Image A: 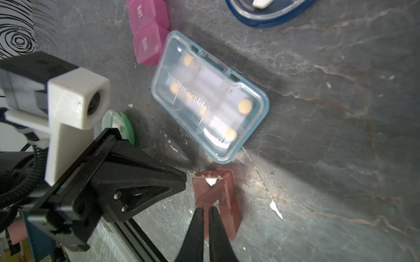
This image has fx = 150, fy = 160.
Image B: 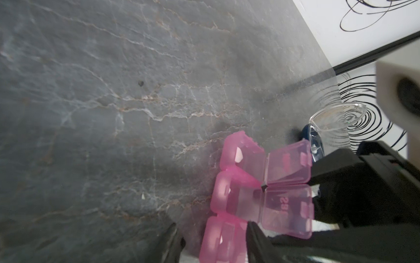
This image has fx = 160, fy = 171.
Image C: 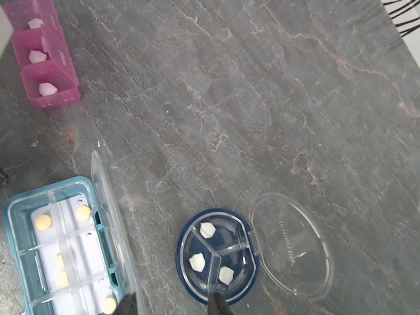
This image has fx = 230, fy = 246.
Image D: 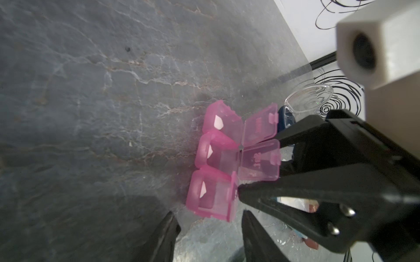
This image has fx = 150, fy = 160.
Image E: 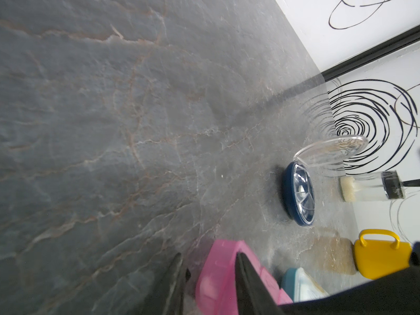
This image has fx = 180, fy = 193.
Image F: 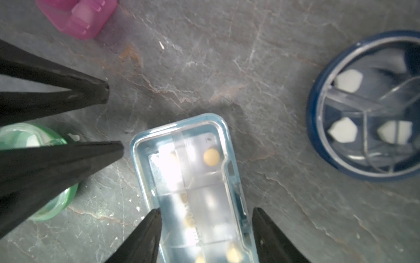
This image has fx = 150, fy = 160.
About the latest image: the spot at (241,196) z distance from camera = 98 millimeters
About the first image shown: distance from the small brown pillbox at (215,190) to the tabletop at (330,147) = 94 millimeters
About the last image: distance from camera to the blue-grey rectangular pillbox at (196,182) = 109 millimeters
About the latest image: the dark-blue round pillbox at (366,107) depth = 91 millimeters
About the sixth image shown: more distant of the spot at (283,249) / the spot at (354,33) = the spot at (354,33)
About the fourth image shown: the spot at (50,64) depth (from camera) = 73 millimeters
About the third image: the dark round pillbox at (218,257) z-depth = 202 millimeters
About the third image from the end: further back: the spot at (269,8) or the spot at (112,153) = the spot at (269,8)
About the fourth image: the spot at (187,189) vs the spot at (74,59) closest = the spot at (74,59)
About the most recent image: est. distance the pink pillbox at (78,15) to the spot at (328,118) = 167 millimeters
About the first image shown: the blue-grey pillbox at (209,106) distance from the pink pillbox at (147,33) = 95 millimeters
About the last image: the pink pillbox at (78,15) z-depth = 91 millimeters
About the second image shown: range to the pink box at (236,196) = 110 millimeters
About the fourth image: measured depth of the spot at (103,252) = 75 millimeters
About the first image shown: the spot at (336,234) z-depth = 110 millimeters
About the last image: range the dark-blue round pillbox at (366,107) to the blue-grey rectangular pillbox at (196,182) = 116 millimeters
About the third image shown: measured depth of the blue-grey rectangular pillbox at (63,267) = 156 millimeters
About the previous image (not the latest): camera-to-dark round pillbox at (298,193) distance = 207 millimeters
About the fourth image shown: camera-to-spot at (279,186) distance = 98 millimeters
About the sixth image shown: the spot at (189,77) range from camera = 107 millimeters
